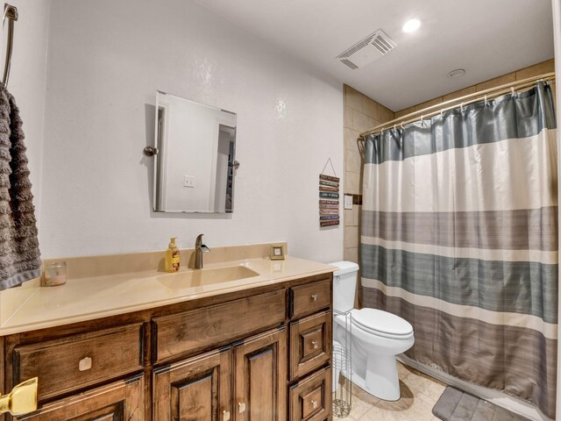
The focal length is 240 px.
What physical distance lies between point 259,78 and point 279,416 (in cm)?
191

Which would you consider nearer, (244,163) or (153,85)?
(153,85)

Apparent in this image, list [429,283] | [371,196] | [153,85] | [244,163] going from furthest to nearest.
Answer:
[371,196]
[429,283]
[244,163]
[153,85]

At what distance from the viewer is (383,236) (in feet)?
7.12

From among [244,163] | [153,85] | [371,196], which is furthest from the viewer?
[371,196]

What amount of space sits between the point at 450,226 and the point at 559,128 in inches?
39.8

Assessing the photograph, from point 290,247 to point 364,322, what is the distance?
72 cm

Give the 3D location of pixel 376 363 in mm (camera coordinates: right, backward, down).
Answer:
(667, -1662, 1063)

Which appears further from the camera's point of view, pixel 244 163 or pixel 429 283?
pixel 429 283

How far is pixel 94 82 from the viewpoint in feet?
3.58

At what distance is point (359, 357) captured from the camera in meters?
1.79

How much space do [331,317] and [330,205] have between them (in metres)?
0.98

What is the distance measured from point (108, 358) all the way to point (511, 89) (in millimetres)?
2519

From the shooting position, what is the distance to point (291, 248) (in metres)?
1.77

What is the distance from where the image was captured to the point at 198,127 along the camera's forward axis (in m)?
1.36

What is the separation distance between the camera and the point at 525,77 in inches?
73.9

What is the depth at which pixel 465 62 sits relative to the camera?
1854 mm

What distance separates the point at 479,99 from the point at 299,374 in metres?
2.09

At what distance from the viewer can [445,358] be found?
1.78 meters

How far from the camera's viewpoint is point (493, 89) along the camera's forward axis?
1536 mm

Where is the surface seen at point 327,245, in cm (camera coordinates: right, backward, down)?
(39, -201, 29)

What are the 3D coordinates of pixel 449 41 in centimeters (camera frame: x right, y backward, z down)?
(116, -164, -116)

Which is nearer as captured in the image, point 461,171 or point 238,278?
point 238,278
